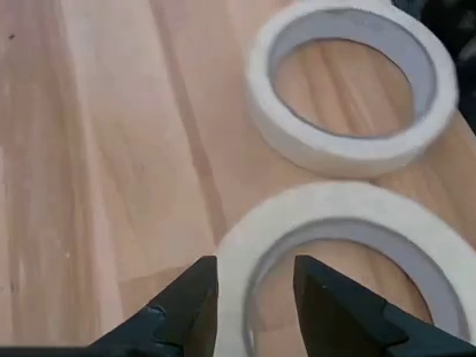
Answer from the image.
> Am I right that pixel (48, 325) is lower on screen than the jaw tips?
Yes.
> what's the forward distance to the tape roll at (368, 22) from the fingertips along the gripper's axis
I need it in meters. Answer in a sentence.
Depth-wise, along the approach, the tape roll at (368, 22) lies in front of the fingers by 0.124 m.
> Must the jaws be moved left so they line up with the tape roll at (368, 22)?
No
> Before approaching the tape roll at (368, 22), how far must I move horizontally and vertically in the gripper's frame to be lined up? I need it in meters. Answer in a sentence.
The sideways and vertical offset from the gripper's axis to the tape roll at (368, 22) is 0.066 m right and 0.082 m up.
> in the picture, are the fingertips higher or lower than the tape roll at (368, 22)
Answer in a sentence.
In the picture, the fingertips appear lower than the tape roll at (368, 22).
